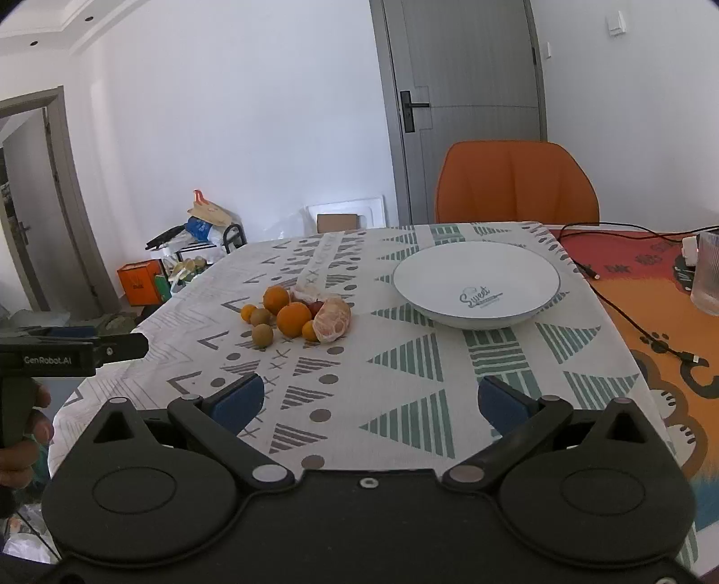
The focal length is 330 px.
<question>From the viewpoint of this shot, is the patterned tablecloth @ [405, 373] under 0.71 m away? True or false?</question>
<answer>true</answer>
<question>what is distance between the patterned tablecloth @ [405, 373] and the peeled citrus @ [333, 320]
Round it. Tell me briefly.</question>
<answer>Approximately 0.11 m.</answer>
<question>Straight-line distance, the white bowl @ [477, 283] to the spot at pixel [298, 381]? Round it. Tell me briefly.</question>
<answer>Close to 0.26 m.</answer>
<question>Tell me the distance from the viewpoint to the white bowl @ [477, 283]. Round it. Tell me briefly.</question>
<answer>Somewhere near 0.43 m.</answer>
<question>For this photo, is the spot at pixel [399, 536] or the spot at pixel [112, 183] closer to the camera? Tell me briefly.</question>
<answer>The spot at pixel [399, 536], I think.</answer>
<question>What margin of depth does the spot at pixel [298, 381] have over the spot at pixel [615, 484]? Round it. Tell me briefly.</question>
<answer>0.28 m behind.</answer>
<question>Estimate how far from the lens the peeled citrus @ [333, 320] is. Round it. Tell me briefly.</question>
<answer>The depth is 0.37 m.</answer>
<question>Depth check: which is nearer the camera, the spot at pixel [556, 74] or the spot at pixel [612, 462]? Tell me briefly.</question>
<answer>That would be the spot at pixel [612, 462].</answer>
